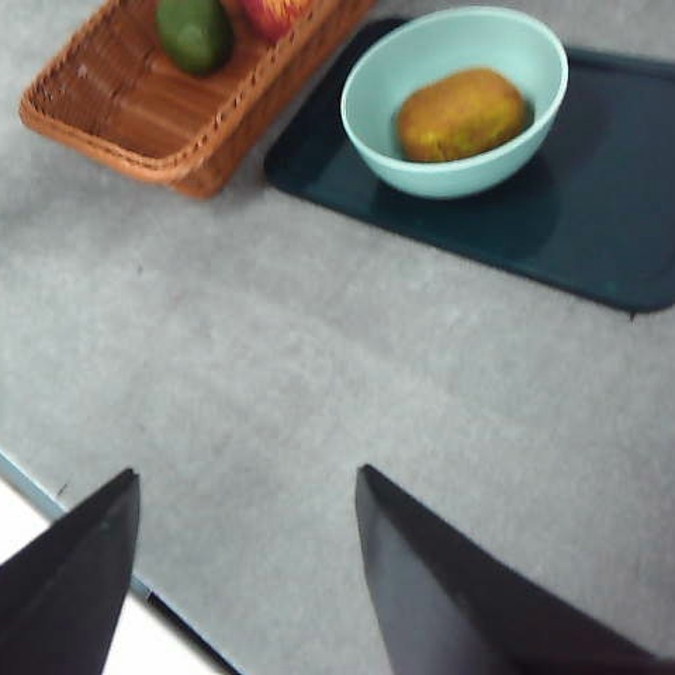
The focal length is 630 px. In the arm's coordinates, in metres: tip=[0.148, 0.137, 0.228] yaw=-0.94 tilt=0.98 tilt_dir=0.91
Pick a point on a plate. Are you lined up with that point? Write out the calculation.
Plate: at (613, 227)
Where the gripper would land if lowered vertically: (416, 630)
Gap right in the image ≈ 0.130 m
Gap up in the image ≈ 0.191 m
Image right, in the arm's axes = (cos(yaw), sin(yaw)) = (cos(-0.94), sin(-0.94)) = (0.590, -0.808)
Image up, in the arm's axes = (-sin(yaw), cos(yaw)) = (0.808, 0.590)
Move = gap right × image right + gap up × image up = 0.130 × (0.590, -0.808) + 0.191 × (0.808, 0.590) = (0.231, 0.008) m
Goal = tip + move = (0.148, 0.137) + (0.231, 0.008) = (0.379, 0.145) m
Length of the move = √(0.231² + 0.008²) = 0.231 m
Lined up (within 0.02 m)? 0.231 ≥ 0.02, so no
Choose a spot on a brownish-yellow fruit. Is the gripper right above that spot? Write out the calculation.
Brownish-yellow fruit: at (459, 116)
Where the gripper would land if lowered vertically: (416, 630)
Gap right in the image ≈ 0.065 m
Gap up in the image ≈ 0.253 m
Image right, in the arm's axes = (cos(yaw), sin(yaw)) = (cos(-0.94), sin(-0.94)) = (0.590, -0.808)
Image up, in the arm's axes = (-sin(yaw), cos(yaw)) = (0.808, 0.590)
Move = gap right × image right + gap up × image up = 0.065 × (0.590, -0.808) + 0.253 × (0.808, 0.590) = (0.243, 0.097) m
Goal = tip + move = (0.148, 0.137) + (0.243, 0.097) = (0.391, 0.234) m
Length of the move = √(0.243² + 0.097²) = 0.262 m
Lined up (within 0.02 m)? 0.262 ≥ 0.02, so no
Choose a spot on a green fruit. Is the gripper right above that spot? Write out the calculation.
Green fruit: at (194, 31)
Where the gripper would land if lowered vertically: (416, 630)
Gap right in the image ≈ -0.098 m
Gap up in the image ≈ 0.400 m
Image right, in the arm's axes = (cos(yaw), sin(yaw)) = (cos(-0.94), sin(-0.94)) = (0.590, -0.808)
Image up, in the arm's axes = (-sin(yaw), cos(yaw)) = (0.808, 0.590)
Move = gap right × image right + gap up × image up = -0.098 × (0.590, -0.808) + 0.400 × (0.808, 0.590) = (0.265, 0.315) m
Goal = tip + move = (0.148, 0.137) + (0.265, 0.315) = (0.413, 0.452) m
Length of the move = √(0.265² + 0.315²) = 0.412 m
Lined up (within 0.02 m)? 0.412 ≥ 0.02, so no
